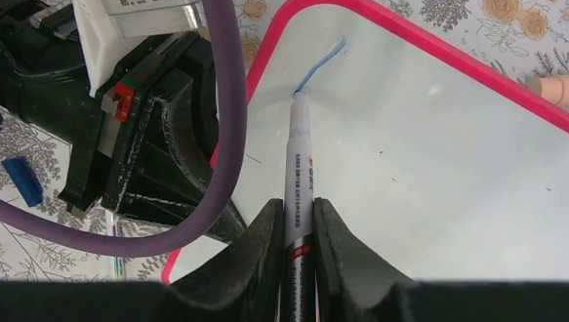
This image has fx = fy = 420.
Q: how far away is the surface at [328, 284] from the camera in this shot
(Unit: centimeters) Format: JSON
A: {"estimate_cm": 8.1}
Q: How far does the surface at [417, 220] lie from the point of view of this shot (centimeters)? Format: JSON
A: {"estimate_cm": 22.1}
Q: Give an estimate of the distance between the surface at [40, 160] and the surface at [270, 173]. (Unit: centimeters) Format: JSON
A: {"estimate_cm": 22.6}
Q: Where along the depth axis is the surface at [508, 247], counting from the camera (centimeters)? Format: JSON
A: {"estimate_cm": 22.0}
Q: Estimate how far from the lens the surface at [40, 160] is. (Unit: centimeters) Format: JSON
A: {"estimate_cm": 34.6}
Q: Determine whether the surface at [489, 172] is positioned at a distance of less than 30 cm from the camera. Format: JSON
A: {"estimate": true}
